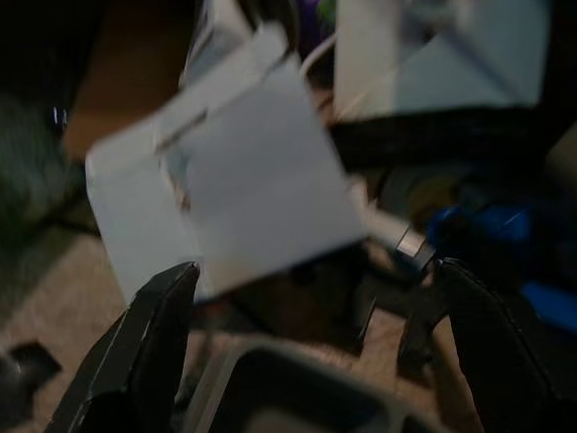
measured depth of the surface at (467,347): 93 mm
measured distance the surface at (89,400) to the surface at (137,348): 11 mm
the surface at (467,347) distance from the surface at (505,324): 17 mm
